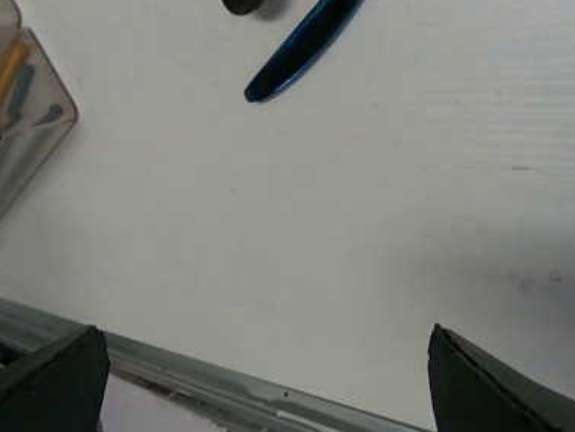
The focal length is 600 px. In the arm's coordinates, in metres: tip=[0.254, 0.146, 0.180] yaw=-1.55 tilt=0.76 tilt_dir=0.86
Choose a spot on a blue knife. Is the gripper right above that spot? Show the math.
Blue knife: at (328, 23)
Going straight down, the gripper lands at: (491, 190)
Offset right in the picture ~ -0.087 m
Offset up in the picture ~ 0.070 m
Picture right, in the arm's axes = (cos(yaw), sin(yaw)) = (cos(-1.55), sin(-1.55)) = (0.021, -1.000)
Picture up, in the arm's axes = (-sin(yaw), cos(yaw)) = (1.000, 0.021)
Move = offset right * picture right + offset up * picture up = -0.087 * (0.021, -1.000) + 0.070 * (1.000, 0.021) = (0.068, 0.088) m
Goal = tip + move = (0.254, 0.146) + (0.068, 0.088) = (0.322, 0.234) m
Length of the move = sqrt(0.068**2 + 0.088**2) = 0.111 m
Lined up (within 0.02 m)? 0.111 >= 0.02, so no
